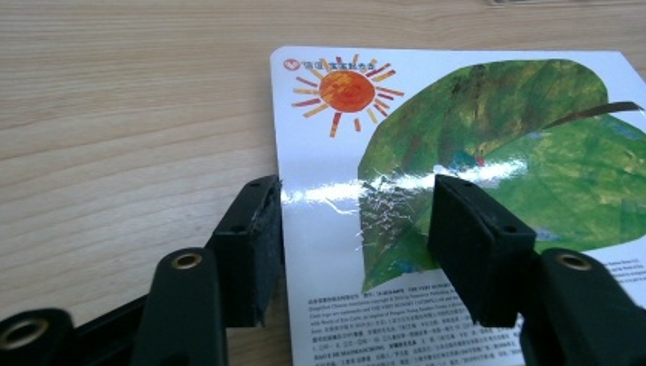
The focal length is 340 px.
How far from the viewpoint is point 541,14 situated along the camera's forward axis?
20.7 cm

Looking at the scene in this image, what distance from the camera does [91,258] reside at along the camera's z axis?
10.3 cm

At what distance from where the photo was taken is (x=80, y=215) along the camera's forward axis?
0.358 ft

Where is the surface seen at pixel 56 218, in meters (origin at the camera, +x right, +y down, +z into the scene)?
(-0.086, 0.011, 0.108)

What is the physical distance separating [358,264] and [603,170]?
0.387 ft

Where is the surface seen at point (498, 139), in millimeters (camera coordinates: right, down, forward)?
(72, -18, 136)

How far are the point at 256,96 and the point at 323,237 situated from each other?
0.075 metres

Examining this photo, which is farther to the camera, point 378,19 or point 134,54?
point 378,19

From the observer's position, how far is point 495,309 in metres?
0.071

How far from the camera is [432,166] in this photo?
0.121 metres

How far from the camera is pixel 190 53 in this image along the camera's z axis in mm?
149

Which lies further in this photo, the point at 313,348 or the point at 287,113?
the point at 287,113

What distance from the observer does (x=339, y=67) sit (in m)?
0.143

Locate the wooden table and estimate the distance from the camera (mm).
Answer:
(127, 113), 130 mm

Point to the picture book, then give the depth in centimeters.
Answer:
(487, 130), 13.8 centimeters

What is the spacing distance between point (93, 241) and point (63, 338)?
64 mm

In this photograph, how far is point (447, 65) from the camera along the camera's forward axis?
6.25 inches

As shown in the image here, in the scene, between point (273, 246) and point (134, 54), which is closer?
point (273, 246)

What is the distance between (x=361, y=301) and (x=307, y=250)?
0.020 metres
